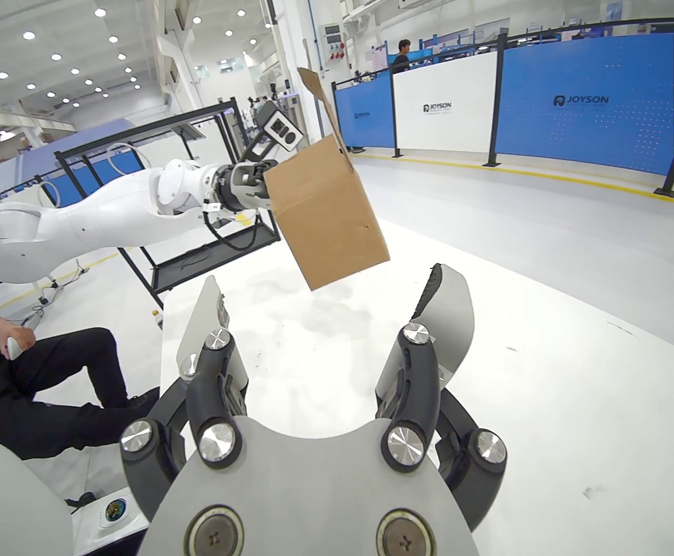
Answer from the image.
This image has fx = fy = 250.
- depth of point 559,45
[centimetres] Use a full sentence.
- The z-distance from the camera to point 559,45 is 155.0 cm.
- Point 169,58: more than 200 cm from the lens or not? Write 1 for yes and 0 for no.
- 1
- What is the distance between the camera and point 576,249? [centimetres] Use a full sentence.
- Relative to the camera, point 576,249 sits at a depth of 120.1 cm.
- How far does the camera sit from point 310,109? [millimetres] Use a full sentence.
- The distance between the lens and point 310,109 is 3179 mm.
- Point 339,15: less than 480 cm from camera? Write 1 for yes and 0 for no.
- 1
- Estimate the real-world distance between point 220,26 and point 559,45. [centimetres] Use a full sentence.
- From point 220,26 to point 559,45 it is 459.7 cm.
